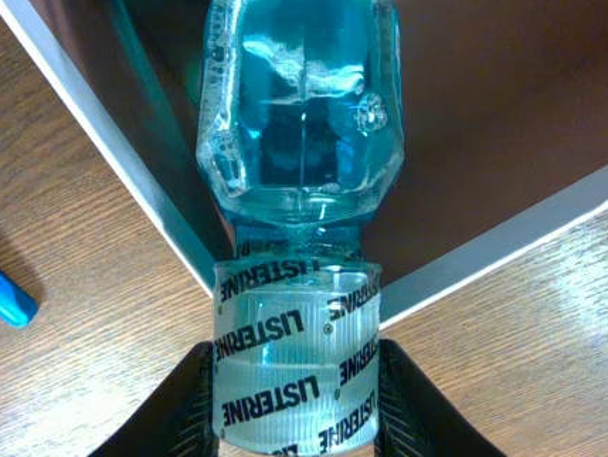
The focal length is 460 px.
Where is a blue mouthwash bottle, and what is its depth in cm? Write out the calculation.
Location: (301, 125)
Endpoints: (217, 200), (380, 200)
Size in pixels = 380 - 217 = 163 px
True size ~ 2.8 cm
Distance = focal length * true size / size in pixels = 460 * 2.8 / 163 = 7.9 cm
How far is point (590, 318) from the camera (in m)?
0.211
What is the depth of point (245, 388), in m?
0.075
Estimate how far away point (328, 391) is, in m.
0.074
